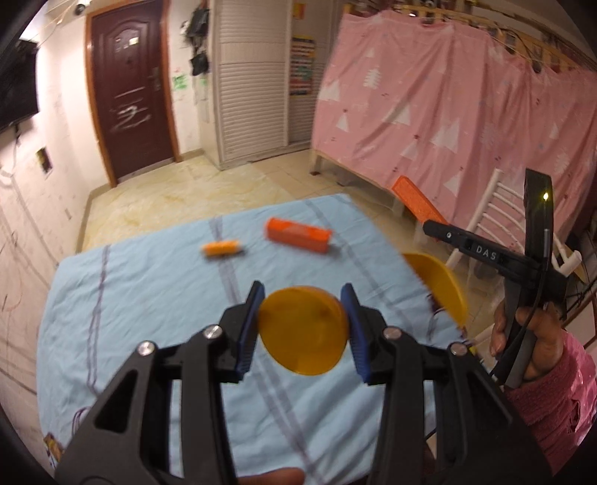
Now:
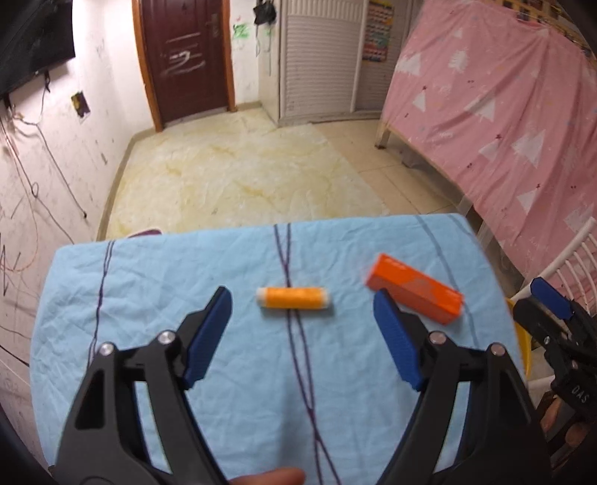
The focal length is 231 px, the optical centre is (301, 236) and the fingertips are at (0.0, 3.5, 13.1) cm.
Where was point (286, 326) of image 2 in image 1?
[219, 263]
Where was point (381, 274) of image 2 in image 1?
[271, 227]
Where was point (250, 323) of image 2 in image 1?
[198, 266]
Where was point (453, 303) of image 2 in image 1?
[321, 235]
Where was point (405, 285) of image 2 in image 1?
[285, 230]
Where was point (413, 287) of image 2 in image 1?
[291, 230]
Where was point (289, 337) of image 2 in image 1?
[221, 268]
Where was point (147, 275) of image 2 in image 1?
[136, 256]
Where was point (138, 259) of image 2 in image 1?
[129, 249]
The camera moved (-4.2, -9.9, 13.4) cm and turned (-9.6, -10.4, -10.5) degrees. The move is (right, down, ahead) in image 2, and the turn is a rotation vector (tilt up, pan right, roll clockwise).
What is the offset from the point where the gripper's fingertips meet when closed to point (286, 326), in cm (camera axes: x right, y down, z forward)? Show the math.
Same point in image 1: (219, 263)
Lens distortion: small
With the camera's turn undone = (219, 263) rotated by (9.6, 10.4, 10.5) degrees = (264, 213)
Parallax in y = 213 - 326 = -113 px
Pixels from centre = 213 - 236 = -23 px
Depth = (focal length × move down - pixels from centre × move ahead) / parallax = (231 × (-9.9) - (-23) × 13.4) / (-113) = (-2286.9 - (-308.2)) / (-113) = -1978.7 / (-113) = 17.5 cm
Right of the camera ≈ -1.2 cm
Down from the camera ≈ 7.2 cm
From the fingertips = (right, down, depth) - fingertips = (-1.2, 7.2, 17.5) - (0.0, 3.5, 13.1) = (-1.2, 3.7, 4.4) cm
If I closed now, would that point be between the fingertips? no
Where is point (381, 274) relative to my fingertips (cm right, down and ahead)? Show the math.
Same point in image 1: (271, 227)
Lens distortion: small
With the camera's turn undone = (271, 227) rotated by (9.6, 10.4, 10.5) degrees = (319, 186)
Parallax in y = 186 - 274 = -88 px
Pixels from centre = 186 - 236 = -50 px
Depth = (focal length × move down - pixels from centre × move ahead) / parallax = (231 × (-9.9) - (-50) × 13.4) / (-88) = (-2286.9 - (-670)) / (-88) = -1616.9 / (-88) = 18.4 cm
Right of the camera ≈ 6.7 cm
Down from the camera ≈ 3.3 cm
From the fingertips = (right, down, depth) - fingertips = (6.7, 3.3, 18.4) - (0.0, 3.5, 13.1) = (6.7, -0.2, 5.3) cm
If I closed now, would that point be between the fingertips? no
